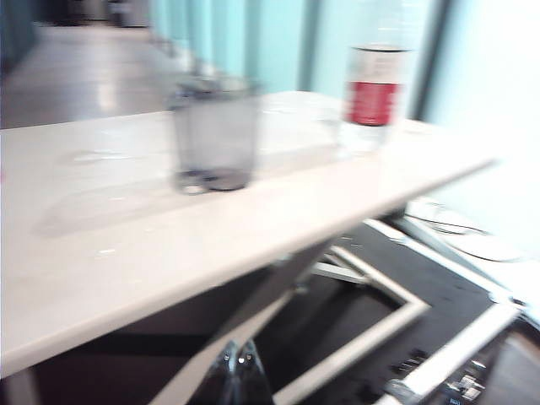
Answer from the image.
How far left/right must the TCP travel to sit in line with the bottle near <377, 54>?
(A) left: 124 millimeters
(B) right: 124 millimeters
B
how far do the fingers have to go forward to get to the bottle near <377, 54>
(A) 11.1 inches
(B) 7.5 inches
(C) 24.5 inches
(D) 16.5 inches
D
